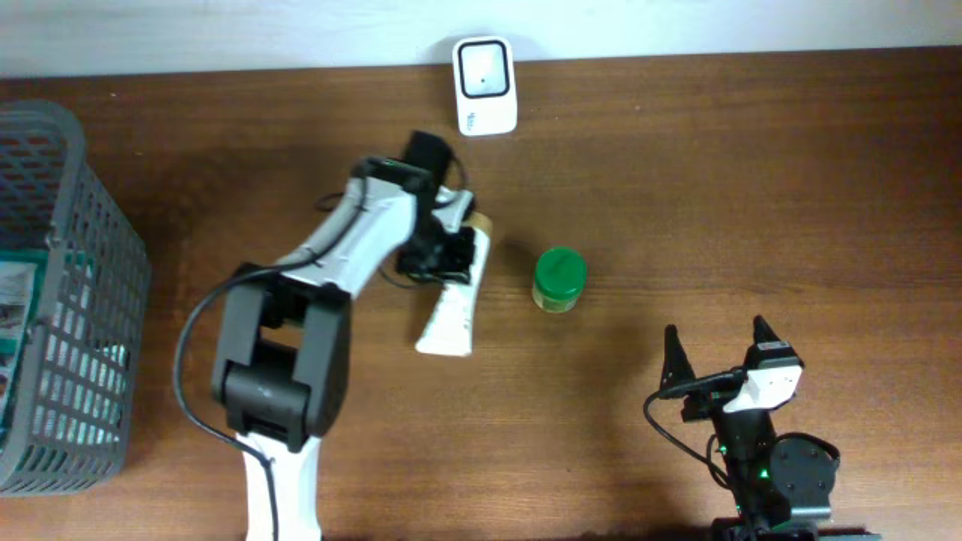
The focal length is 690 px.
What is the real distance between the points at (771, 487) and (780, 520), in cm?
2.8
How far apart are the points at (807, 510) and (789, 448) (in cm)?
5.2
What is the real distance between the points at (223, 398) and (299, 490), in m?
0.13
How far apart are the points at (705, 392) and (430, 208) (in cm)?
33.8
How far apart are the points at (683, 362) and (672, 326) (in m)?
0.05
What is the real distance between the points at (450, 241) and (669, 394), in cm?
30.7
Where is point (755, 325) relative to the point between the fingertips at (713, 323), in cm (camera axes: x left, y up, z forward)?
-4.8, -0.2, 0.2
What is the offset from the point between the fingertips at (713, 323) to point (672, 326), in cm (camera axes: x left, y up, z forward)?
4.9, -0.2, -1.4
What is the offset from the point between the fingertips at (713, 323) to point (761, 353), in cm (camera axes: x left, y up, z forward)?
-5.3, -3.3, -0.2
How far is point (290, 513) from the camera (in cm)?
61.0
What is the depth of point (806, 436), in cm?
61.0
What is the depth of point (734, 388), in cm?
69.8
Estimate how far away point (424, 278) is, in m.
0.85
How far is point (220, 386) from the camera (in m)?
0.53
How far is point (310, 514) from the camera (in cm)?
66.4
